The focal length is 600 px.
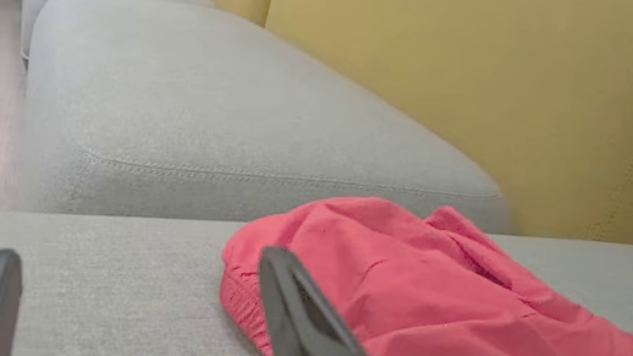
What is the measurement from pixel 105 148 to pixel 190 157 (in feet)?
0.285

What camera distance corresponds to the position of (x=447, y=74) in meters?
1.004

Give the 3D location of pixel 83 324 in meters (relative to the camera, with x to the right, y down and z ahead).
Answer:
(-0.103, 0.067, 0.254)

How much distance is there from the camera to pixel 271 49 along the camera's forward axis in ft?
3.804

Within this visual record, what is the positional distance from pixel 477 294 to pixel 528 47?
684 millimetres

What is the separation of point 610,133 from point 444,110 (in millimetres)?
263

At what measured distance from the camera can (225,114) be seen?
0.701 meters

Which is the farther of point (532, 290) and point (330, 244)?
point (532, 290)

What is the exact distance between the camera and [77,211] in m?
0.560

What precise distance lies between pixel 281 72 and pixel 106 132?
41.8cm

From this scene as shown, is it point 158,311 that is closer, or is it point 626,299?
point 158,311

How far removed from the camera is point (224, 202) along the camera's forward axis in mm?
612

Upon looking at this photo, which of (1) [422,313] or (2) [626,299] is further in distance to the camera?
(2) [626,299]

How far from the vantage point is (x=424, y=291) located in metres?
0.257

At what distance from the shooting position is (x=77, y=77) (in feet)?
2.460

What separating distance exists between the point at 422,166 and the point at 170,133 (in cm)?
29.7

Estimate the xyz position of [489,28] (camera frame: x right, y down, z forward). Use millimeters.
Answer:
(228, -205, 946)

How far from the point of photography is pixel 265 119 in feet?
2.366

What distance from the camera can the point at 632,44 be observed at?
76.8cm

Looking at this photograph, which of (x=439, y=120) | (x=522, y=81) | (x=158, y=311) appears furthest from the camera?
(x=439, y=120)

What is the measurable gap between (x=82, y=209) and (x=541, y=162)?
1.853 feet

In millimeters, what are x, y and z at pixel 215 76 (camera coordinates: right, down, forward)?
(-139, -143, 847)

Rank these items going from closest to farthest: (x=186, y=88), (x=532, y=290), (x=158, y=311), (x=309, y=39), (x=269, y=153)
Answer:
(x=158, y=311) < (x=532, y=290) < (x=269, y=153) < (x=186, y=88) < (x=309, y=39)
